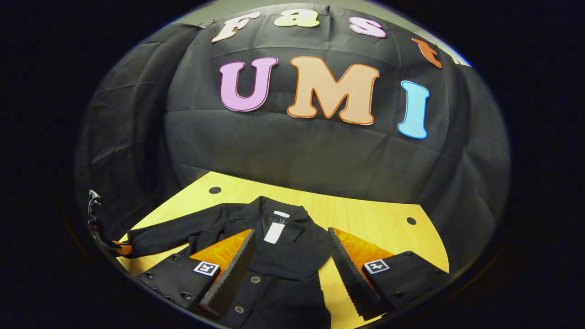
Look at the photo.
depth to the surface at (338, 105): 20 in.
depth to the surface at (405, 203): 24 in.
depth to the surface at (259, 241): 15 in.
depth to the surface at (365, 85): 17 in.
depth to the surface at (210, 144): 28 in.
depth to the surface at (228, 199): 22 in.
